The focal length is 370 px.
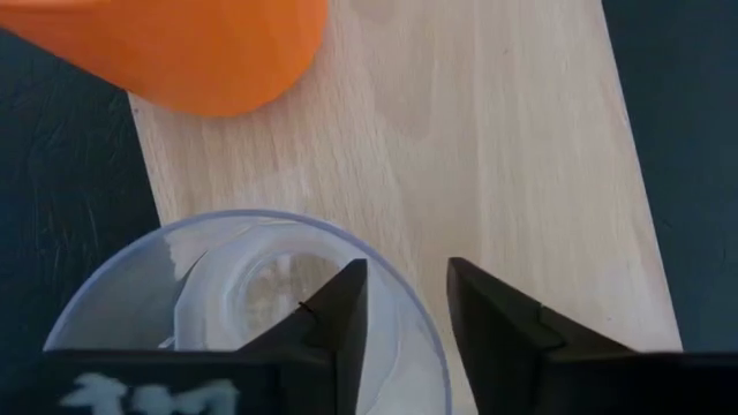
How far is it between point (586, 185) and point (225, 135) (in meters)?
0.14

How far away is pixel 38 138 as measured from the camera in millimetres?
149

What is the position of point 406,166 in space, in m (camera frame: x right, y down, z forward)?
(0.014, -0.017, 0.143)

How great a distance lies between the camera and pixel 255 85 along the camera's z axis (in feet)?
0.37

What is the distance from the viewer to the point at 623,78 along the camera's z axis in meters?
0.15

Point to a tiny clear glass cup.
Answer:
(242, 306)

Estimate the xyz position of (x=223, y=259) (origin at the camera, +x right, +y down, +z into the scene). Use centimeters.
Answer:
(-5.4, 1.8, 13.7)

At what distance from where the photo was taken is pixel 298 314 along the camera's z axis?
2.78 inches

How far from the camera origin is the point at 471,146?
5.74 inches

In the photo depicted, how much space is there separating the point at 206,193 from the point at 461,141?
9.9cm

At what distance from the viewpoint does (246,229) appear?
13.8 cm

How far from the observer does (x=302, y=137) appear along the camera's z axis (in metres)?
0.14

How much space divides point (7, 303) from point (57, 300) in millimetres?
19

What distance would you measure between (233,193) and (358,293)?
0.08 metres

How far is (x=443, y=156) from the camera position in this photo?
14.5cm
